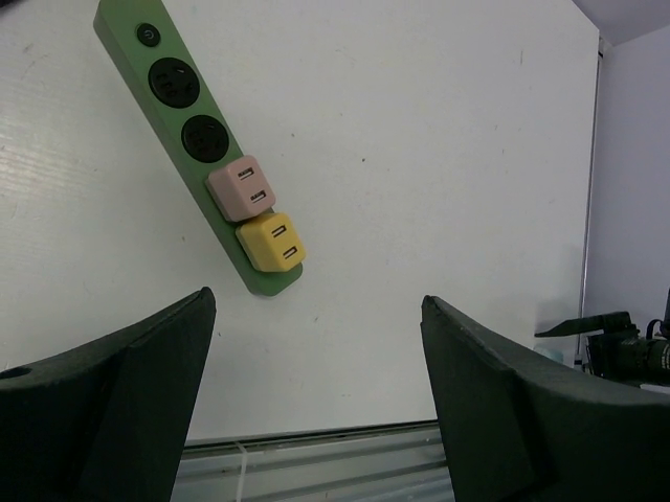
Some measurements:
Query: If the gripper had to move its fingertip point to the green power strip, what x, y, z displacement in centimetres along the camera axes (x right, y down, z forward) would that be?
Result: [-13.1, -17.2, 13.6]
Query: Describe the yellow plug's position with the gripper's fingertips as the reference point: three values x, y, z in centimetres, camera axes x right, y down, z forward.
Result: [-4.0, -2.9, 14.2]
